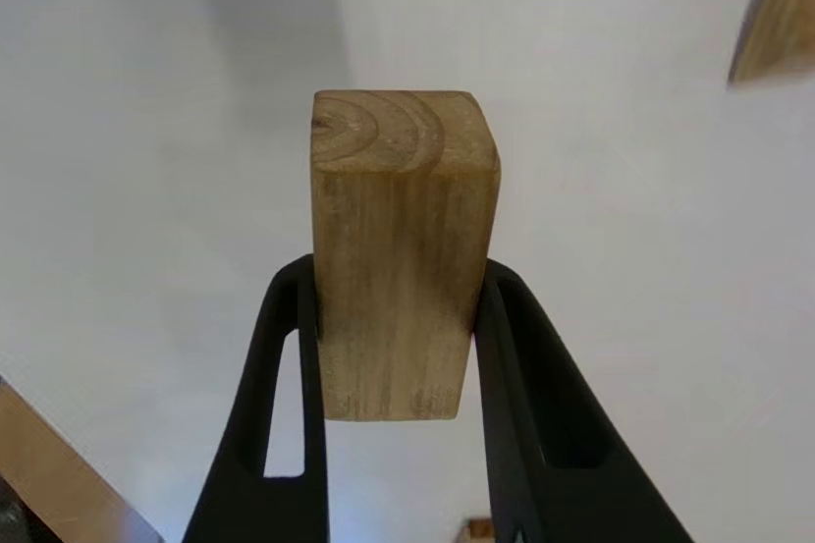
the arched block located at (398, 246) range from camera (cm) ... 10.0
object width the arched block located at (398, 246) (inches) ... 1.1
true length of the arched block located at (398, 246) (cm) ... 6.2
